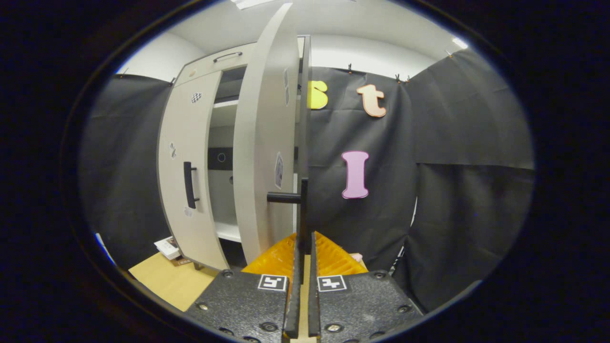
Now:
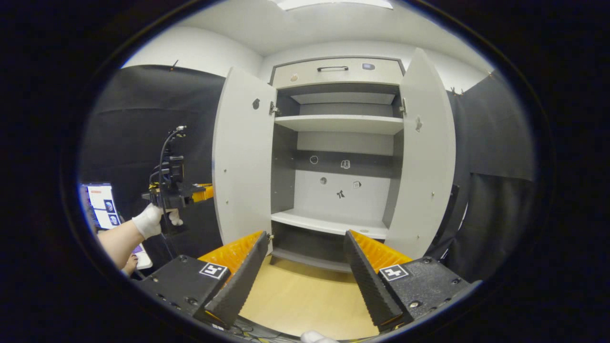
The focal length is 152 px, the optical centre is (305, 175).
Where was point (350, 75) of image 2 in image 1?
[240, 61]
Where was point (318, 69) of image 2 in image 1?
[214, 60]
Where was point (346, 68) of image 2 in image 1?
[239, 54]
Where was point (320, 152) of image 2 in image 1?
[227, 148]
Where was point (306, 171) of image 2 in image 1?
[215, 171]
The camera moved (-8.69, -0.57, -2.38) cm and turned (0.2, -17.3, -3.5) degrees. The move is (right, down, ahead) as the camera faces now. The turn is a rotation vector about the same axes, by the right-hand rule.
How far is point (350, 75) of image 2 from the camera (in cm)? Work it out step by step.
Match in image 1: (240, 61)
Lens distortion: too large to triangulate
Depth ≈ 15.5 cm
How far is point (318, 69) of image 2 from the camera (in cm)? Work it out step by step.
Match in image 1: (214, 60)
Lens distortion: too large to triangulate
Depth ≈ 16.6 cm
